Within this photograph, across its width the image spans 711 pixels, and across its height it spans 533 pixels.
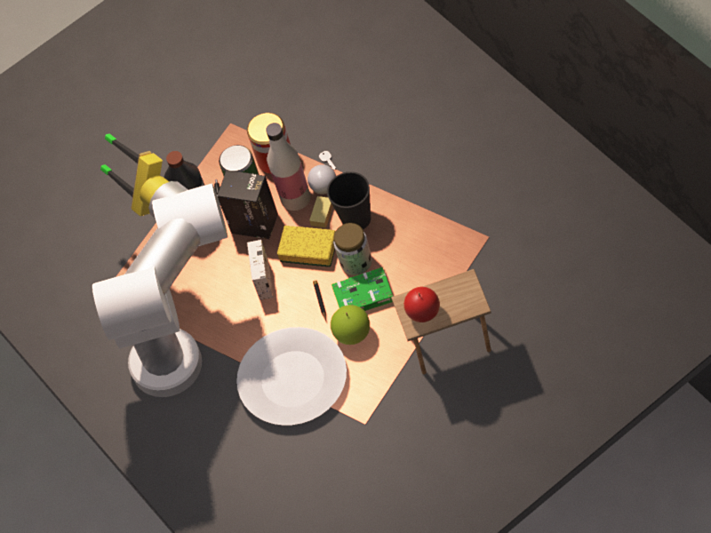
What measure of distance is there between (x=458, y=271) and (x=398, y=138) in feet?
1.103

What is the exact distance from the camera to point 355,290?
383.8 centimetres

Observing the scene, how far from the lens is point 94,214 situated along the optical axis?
13.277ft

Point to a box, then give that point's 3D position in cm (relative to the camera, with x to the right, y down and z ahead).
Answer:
(247, 204), at (-20.2, -11.6, 385.7)

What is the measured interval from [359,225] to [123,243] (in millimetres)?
470

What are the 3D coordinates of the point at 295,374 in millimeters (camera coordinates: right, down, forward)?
(-110, 198, 3781)

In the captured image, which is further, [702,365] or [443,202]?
[443,202]

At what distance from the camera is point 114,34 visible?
4.281m

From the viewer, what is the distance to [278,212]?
156.71 inches

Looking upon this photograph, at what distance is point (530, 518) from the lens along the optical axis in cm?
425.9

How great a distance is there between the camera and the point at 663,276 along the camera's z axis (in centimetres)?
377.8

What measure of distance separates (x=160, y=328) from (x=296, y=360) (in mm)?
292

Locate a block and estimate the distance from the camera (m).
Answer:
(321, 212), 3.943 m

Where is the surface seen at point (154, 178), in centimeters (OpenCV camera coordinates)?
(-36.4, -15.8, 372.0)

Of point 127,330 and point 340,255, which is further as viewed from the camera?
point 340,255

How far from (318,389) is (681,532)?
0.908 meters

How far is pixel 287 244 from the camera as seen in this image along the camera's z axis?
3.902 metres

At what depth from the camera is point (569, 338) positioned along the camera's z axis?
3.740 metres
